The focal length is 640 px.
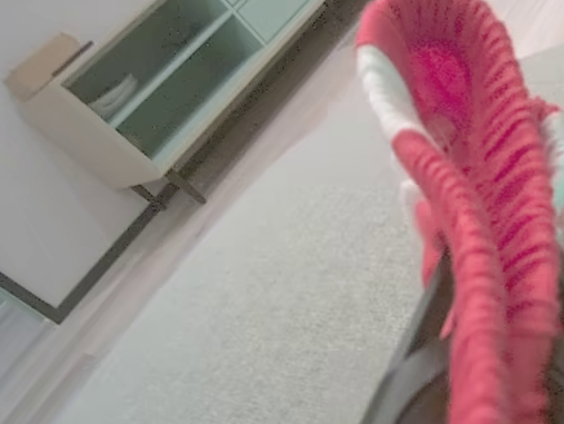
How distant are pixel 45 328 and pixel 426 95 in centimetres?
236.2

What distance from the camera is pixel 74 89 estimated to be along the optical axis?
6.883 feet

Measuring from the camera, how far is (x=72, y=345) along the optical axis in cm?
201.1

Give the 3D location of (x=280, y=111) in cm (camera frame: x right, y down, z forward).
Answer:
(0.0, -32.6, 218.4)

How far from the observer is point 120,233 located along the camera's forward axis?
2.305 m

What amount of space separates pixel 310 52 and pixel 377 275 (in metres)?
2.306

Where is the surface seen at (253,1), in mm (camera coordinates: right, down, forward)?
(-85, -675, 2176)

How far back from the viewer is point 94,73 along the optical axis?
2128 mm

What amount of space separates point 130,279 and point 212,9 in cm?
86.3

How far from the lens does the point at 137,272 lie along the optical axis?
6.785 ft

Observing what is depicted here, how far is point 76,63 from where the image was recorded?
77.31 inches

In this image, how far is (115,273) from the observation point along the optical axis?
2.197m

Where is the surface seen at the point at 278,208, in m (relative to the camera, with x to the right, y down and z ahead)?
(-0.002, -0.002, 0.474)

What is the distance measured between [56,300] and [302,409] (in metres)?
2.072

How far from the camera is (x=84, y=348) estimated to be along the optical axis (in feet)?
6.292

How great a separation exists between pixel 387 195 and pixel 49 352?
1.952 metres

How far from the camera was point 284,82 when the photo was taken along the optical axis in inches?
96.29
